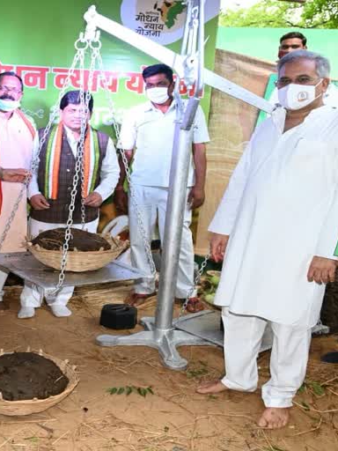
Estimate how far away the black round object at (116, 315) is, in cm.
425.0
